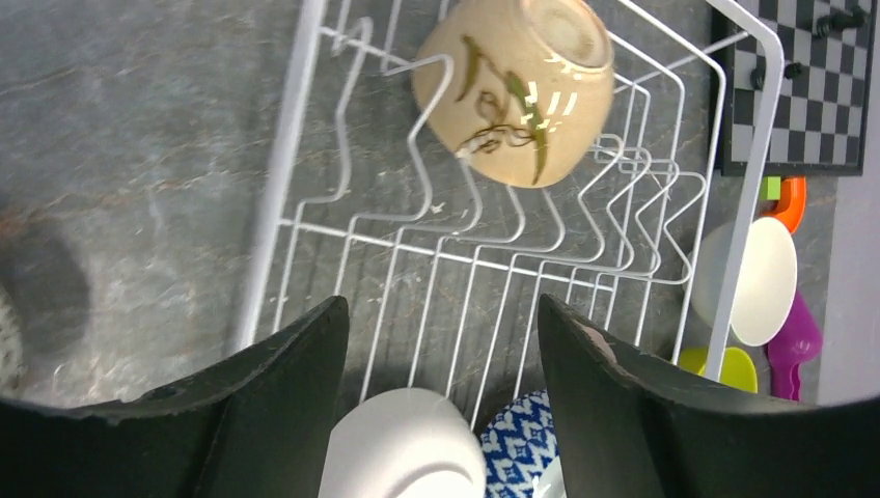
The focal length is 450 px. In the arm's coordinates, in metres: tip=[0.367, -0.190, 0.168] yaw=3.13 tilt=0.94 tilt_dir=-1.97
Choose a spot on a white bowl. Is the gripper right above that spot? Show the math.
White bowl: at (768, 272)
Where the gripper would land: (331, 272)
Gap right in the image ≈ 0.412 m
Gap up in the image ≈ -0.016 m
Image right, in the arm's axes = (cos(yaw), sin(yaw)) = (cos(3.13), sin(3.13)) = (-1.000, 0.012)
Image up, in the arm's axes = (-sin(yaw), cos(yaw)) = (-0.012, -1.000)
Move = gap right × image right + gap up × image up = 0.412 × (-1.000, 0.012) + (-0.016) × (-0.012, -1.000) = (-0.412, 0.021) m
New position = tip + move = (0.367, -0.190) + (-0.412, 0.021) = (-0.045, -0.169) m
Length of the move = √((-0.412)² + 0.021²) = 0.413 m
Lined up (within 0.02 m)? 0.413 ≥ 0.02, so no
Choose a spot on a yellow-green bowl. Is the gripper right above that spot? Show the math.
Yellow-green bowl: at (738, 367)
Where the gripper would land: (331, 272)
Gap right in the image ≈ 0.386 m
Gap up in the image ≈ -0.111 m
Image right, in the arm's axes = (cos(yaw), sin(yaw)) = (cos(3.13), sin(3.13)) = (-1.000, 0.012)
Image up, in the arm's axes = (-sin(yaw), cos(yaw)) = (-0.012, -1.000)
Move = gap right × image right + gap up × image up = 0.386 × (-1.000, 0.012) + (-0.111) × (-0.012, -1.000) = (-0.385, 0.116) m
New position = tip + move = (0.367, -0.190) + (-0.385, 0.116) = (-0.018, -0.074) m
Length of the move = √((-0.385)² + 0.116²) = 0.402 m
Lined up (within 0.02 m)? 0.402 ≥ 0.02, so no
